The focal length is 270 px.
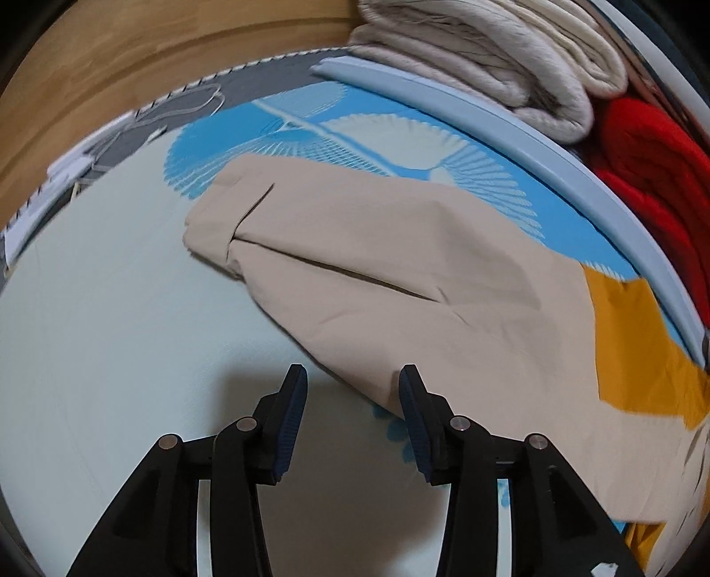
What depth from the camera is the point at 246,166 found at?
186 mm

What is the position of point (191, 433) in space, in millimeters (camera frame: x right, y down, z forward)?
(-85, 70, 113)

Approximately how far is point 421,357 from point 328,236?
0.09 m

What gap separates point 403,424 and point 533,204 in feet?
0.87

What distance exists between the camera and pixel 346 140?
24.5 centimetres

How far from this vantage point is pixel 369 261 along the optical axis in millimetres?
152

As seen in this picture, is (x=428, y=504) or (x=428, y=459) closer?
(x=428, y=459)

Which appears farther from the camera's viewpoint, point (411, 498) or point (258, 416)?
point (411, 498)

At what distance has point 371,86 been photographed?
32.4 cm

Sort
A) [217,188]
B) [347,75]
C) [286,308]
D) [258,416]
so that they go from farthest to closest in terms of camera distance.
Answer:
[347,75]
[217,188]
[286,308]
[258,416]

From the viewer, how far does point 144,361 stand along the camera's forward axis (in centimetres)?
12.6

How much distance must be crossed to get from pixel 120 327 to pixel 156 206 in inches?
4.47

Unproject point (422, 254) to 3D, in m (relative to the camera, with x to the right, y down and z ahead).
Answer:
(0.041, -0.028, 0.157)

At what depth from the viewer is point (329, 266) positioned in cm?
15.7

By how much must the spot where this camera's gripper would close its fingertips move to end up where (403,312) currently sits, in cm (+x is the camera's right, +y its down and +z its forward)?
(2.7, -2.8, 1.7)

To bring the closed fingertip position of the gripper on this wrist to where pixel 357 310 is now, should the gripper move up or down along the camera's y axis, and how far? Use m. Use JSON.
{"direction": "up", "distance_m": 0.030}

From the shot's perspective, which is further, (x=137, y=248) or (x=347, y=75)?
(x=347, y=75)

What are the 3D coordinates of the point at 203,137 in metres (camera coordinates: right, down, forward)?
(-0.171, -0.186, 0.235)

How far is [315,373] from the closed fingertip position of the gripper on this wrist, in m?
0.02

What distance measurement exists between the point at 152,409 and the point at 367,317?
0.441ft

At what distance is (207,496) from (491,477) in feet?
0.43

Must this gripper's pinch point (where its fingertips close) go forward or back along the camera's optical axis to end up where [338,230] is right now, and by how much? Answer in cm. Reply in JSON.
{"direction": "forward", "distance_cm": 2.9}

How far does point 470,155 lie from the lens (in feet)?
0.88

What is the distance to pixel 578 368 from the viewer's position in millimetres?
138

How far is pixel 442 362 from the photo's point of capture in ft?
0.44

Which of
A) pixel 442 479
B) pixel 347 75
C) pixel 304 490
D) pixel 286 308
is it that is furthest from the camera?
pixel 347 75

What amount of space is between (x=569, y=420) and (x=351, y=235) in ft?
0.61
